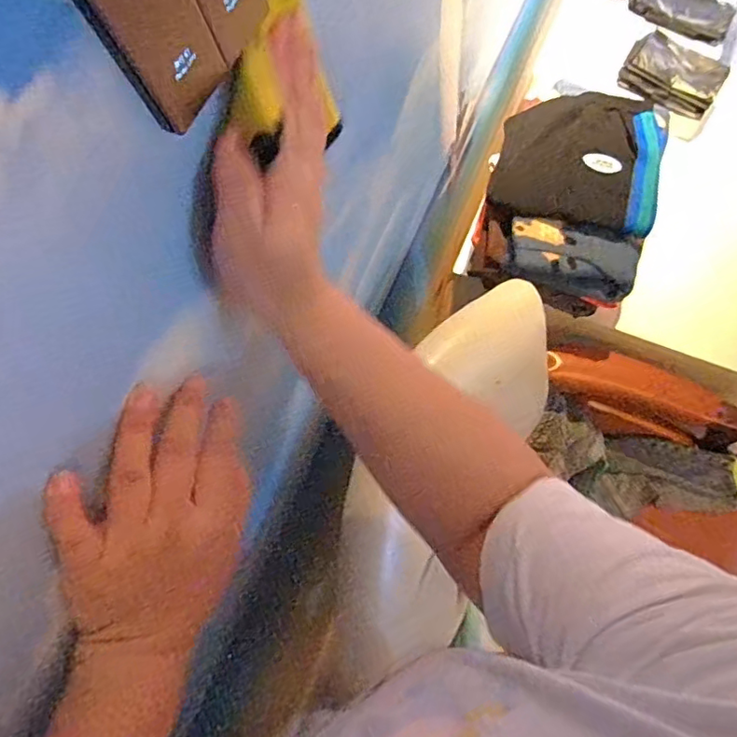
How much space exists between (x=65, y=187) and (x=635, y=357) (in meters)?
0.837

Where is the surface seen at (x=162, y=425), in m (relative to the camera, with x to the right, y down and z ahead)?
(-0.115, 0.031, 0.337)

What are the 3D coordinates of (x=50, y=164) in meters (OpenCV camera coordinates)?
(-0.119, -0.078, 0.218)

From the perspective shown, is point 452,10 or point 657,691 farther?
point 452,10

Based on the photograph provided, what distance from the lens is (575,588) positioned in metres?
0.309

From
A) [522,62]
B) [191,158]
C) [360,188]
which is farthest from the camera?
[522,62]

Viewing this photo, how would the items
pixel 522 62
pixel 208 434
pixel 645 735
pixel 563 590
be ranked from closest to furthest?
pixel 645 735 → pixel 563 590 → pixel 208 434 → pixel 522 62

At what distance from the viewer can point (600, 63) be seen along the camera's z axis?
36.14 inches

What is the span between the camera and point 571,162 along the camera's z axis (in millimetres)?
729

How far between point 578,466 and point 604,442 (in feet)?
0.302

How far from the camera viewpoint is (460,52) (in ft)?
2.131

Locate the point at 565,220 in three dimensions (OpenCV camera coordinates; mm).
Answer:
(274, -205, 732)

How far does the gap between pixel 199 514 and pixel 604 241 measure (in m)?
0.600

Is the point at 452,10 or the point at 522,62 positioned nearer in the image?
the point at 452,10

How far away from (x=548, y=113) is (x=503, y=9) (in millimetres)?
164

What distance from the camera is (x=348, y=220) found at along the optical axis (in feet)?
1.773

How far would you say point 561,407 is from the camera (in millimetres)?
944

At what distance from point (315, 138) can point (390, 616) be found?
1.798 ft

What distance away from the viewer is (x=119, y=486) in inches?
12.57

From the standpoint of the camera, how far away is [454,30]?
0.591 m

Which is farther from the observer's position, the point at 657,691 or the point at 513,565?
the point at 513,565

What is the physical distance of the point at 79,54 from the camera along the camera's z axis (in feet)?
0.678

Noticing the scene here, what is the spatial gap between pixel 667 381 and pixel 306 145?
75.0cm
